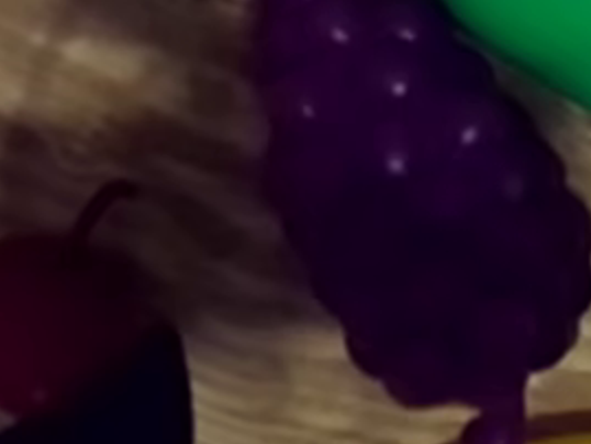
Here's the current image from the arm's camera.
Q1. Pick the farther one: the grapes near column 420, row 187 or the spot at pixel column 293, row 379.
A1. the spot at pixel column 293, row 379

Q2. Report the depth value at the spot at pixel column 176, row 300.
A2. 242 millimetres

Q3. Is the camera more than 80 millimetres away from the spot at pixel column 378, row 100?
A3. yes

Q4. Depth-wise, which is further back, the spot at pixel column 385, row 132 or the spot at pixel column 321, row 396?
A4. the spot at pixel column 321, row 396

Q5. what is distance of the spot at pixel column 146, row 194 to the camera
A5. 234 millimetres

Q6. Between the grapes near column 420, row 187 and the spot at pixel column 135, row 115, how far is it?
A6. 90 millimetres

